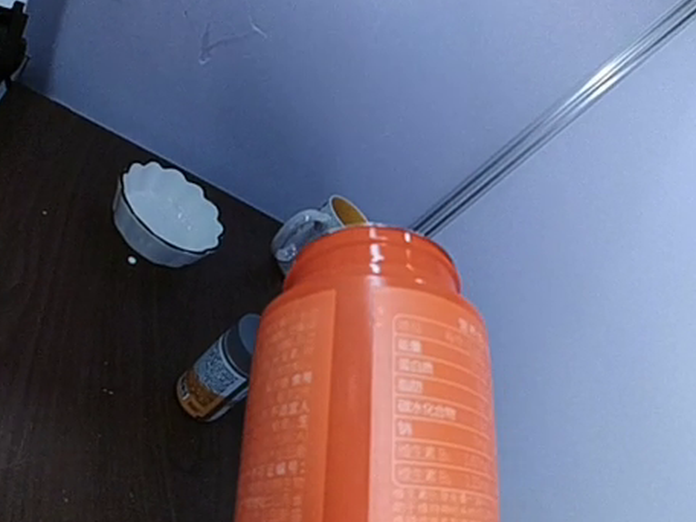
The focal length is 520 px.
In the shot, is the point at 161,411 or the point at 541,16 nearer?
the point at 161,411

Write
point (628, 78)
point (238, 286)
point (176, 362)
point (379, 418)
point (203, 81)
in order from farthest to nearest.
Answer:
point (628, 78)
point (203, 81)
point (238, 286)
point (176, 362)
point (379, 418)

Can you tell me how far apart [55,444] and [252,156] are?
0.552 meters

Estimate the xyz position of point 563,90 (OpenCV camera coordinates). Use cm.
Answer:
(38.1, -30.7, 83.5)

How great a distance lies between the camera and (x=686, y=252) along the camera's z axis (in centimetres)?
62.2

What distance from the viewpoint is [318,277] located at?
0.330ft

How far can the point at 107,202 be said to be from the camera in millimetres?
543

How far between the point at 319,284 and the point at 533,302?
73.3 centimetres

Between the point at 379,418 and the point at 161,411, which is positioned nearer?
the point at 379,418

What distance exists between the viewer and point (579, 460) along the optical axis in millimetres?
611

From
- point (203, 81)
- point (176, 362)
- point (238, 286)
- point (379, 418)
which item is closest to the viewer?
point (379, 418)

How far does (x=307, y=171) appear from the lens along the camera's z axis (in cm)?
83.4

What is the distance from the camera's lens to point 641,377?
60.1 centimetres

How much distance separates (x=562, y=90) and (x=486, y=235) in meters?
0.299

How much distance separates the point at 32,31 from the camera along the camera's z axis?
544 millimetres

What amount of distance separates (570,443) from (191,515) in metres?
0.505

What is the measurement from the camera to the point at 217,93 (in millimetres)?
696

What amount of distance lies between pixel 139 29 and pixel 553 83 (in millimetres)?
662

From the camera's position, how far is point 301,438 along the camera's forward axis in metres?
0.079

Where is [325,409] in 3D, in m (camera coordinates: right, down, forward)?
(-0.004, 0.024, 0.081)

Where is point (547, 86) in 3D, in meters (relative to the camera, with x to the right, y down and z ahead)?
(0.342, -0.306, 0.819)

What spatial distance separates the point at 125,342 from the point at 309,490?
1.388ft

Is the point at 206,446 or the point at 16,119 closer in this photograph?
the point at 206,446
